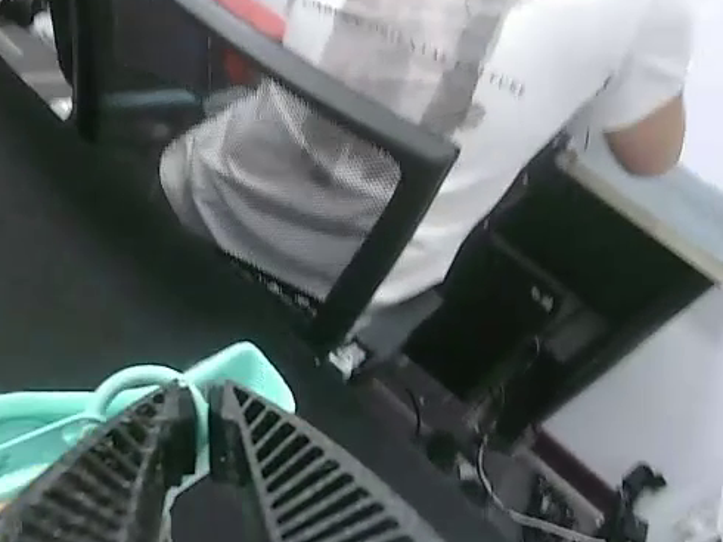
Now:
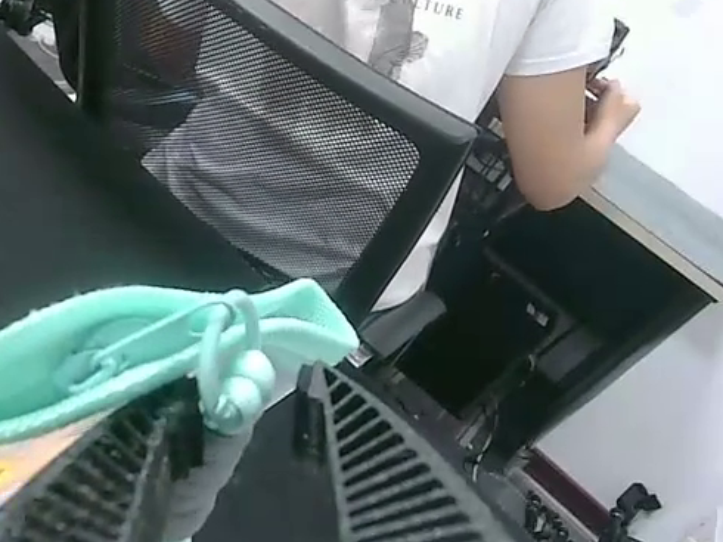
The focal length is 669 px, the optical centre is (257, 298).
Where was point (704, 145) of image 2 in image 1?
[709, 125]
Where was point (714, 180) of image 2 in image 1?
[720, 160]
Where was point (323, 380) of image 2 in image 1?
moved
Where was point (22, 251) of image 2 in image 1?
[17, 286]
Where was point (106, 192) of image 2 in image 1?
[99, 217]
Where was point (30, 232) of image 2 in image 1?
[24, 265]
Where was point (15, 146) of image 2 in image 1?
[9, 176]
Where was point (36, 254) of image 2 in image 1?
[30, 288]
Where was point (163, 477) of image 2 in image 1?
on the gripper
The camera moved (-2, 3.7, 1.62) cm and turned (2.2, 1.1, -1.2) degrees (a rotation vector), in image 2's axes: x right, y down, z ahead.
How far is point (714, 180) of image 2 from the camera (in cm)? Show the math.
In image 1: (720, 160)
Lens distortion: small
With the camera's turn undone = (720, 160) rotated by (-2.2, -1.1, 1.2) degrees = (701, 198)
Disparity in y = 198 − 180 = 18 px
Pixels from centre = 198 − 298 = -100 px
Depth = (focal length × move down − pixels from centre × move ahead) / disparity = (669 × 3.7 − (-100) × 1.62) / 18 = (2475.3 − (-162)) / 18 = 2637.3 / 18 = 146.5 cm
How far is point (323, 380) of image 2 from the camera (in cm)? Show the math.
In image 1: it moved, so can't triangulate
Depth by eye ≈ 13.0 cm
